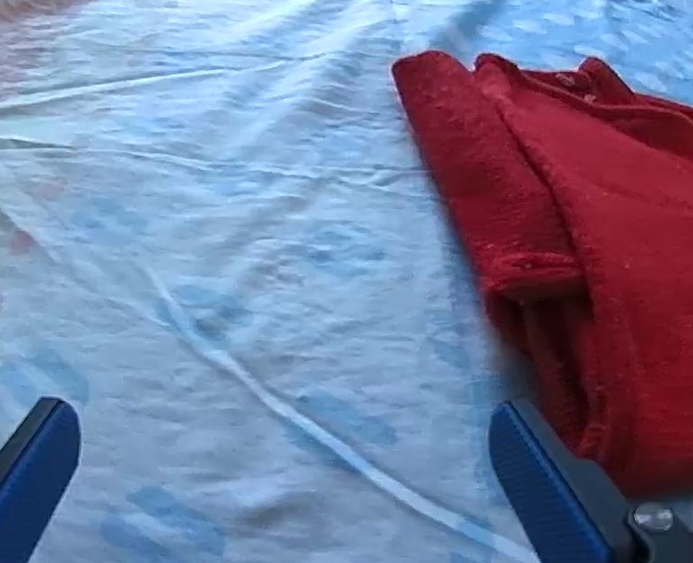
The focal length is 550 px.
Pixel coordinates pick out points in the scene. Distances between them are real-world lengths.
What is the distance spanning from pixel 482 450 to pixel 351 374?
4.5 centimetres

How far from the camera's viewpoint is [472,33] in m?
0.366

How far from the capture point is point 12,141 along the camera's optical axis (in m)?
0.209

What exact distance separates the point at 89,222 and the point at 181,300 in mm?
52

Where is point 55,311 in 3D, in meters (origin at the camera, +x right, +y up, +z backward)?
(-0.091, -0.010, -0.155)

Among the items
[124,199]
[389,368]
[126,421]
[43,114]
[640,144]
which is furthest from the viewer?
[640,144]

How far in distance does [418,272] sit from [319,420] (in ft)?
0.224

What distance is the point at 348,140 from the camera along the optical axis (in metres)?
0.246

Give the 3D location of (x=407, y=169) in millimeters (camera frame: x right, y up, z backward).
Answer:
(27, 48, -237)

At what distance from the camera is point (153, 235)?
0.608 ft

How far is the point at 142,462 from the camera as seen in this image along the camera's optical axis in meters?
0.130

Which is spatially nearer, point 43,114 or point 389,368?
point 389,368

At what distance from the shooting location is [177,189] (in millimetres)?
204

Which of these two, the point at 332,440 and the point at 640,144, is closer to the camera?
the point at 332,440

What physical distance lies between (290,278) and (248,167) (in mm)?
63

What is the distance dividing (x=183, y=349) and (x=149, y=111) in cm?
13.9

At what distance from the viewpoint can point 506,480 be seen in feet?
0.350

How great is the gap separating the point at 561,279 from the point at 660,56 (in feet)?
1.350

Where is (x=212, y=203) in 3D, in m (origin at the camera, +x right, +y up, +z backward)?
(-0.050, 0.030, -0.202)

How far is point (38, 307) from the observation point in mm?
154

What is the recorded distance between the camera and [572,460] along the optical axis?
0.296ft

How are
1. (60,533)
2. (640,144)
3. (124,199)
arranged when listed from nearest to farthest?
(60,533) < (124,199) < (640,144)

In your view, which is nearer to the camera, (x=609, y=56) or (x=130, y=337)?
(x=130, y=337)
